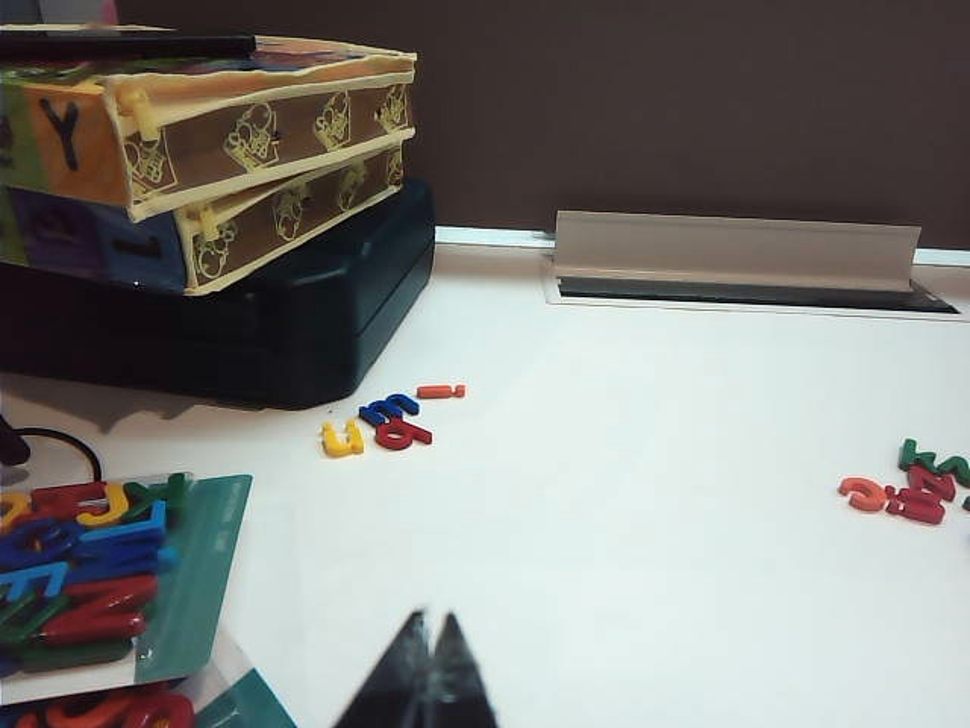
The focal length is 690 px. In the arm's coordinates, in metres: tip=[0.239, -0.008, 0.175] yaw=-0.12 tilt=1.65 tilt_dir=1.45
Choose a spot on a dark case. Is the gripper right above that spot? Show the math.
Dark case: pixel (288, 325)
Going straight down, the gripper lands: below the image
Gap right in the image ~ -0.113 m
Gap up in the image ~ 0.305 m
Image right, in the arm's axes = (cos(yaw), sin(yaw)) = (cos(-0.12), sin(-0.12)) = (0.993, -0.120)
Image up, in the arm's axes = (-sin(yaw), cos(yaw)) = (0.120, 0.993)
Move = gap right * image right + gap up * image up = -0.113 * (0.993, -0.120) + 0.305 * (0.120, 0.993) = (-0.076, 0.316) m
Goal = tip + move = (0.239, -0.008) + (-0.076, 0.316) = (0.163, 0.308) m
Length of the move = sqrt((-0.076)**2 + 0.316**2) = 0.325 m
Lined up (within 0.02 m)? 0.325 >= 0.02, so no
